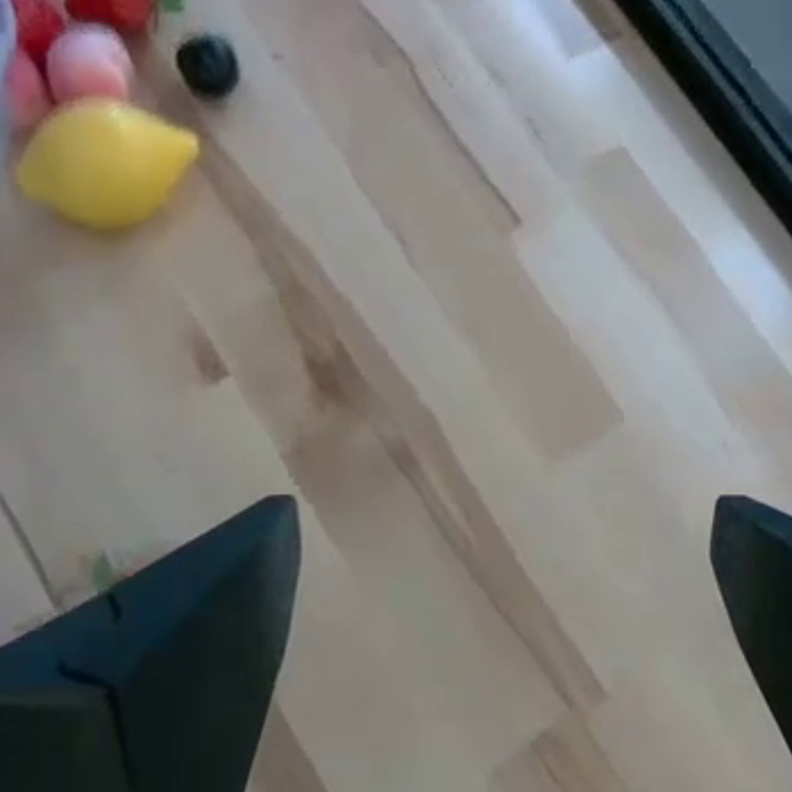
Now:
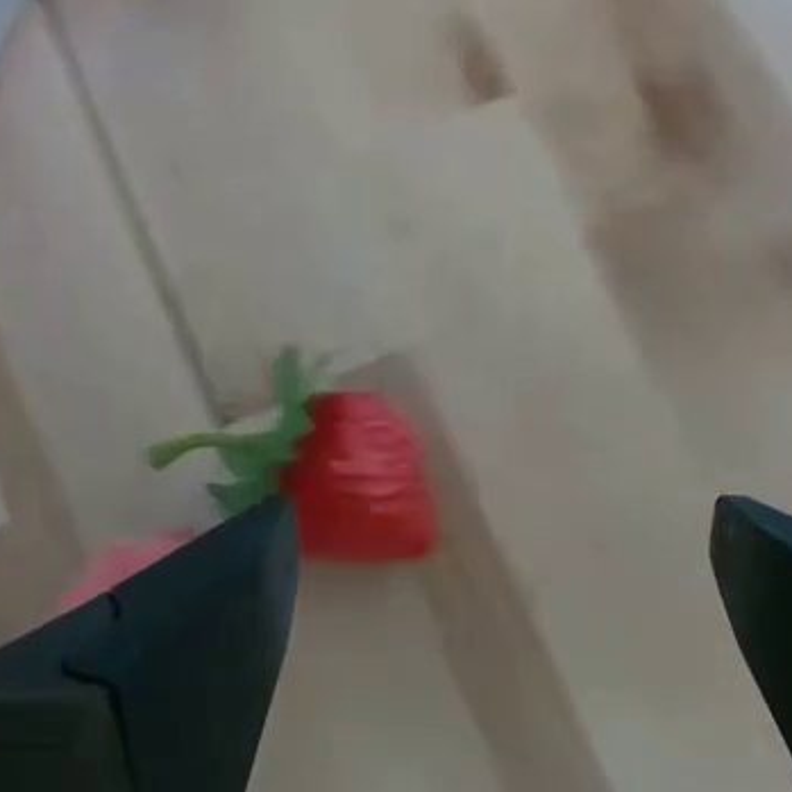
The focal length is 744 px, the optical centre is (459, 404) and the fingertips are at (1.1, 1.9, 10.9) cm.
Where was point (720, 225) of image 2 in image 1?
[360, 438]
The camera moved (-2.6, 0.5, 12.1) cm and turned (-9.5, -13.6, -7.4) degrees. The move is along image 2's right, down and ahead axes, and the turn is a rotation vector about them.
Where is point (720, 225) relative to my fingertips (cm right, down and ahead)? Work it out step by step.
Same point in image 1: (360, 438)
Lens distortion: small
Without the rotation = (360, 438) rotated by (9.5, 13.6, 7.4) degrees = (542, 312)
Shift in x = 542 - 720 = -178 px
Pixels from centre = 542 - 459 = 83 px
Depth = (focal length · move right - pixels from centre · move ahead) / shift = (744 · (-2.6) - 83 · 12.1) / (-178) = (-1934.4 - 1004.3) / (-178) = -2938.7 / (-178) = 16.5 cm
Right of the camera = (x - centre x) · depth / focal length = (720 - 459) · 16.5 / 744 = 5.8 cm
Down from the camera = (y - centre y) · depth / focal length = (225 - 404) · 16.5 / 744 = -4.0 cm
Offset = (right, down, depth) - fingertips = (5.8, -4.0, 16.5) - (1.1, 1.9, 10.9) = (4.7, -5.9, 5.6) cm
Would the fingertips close on that exact spot? no
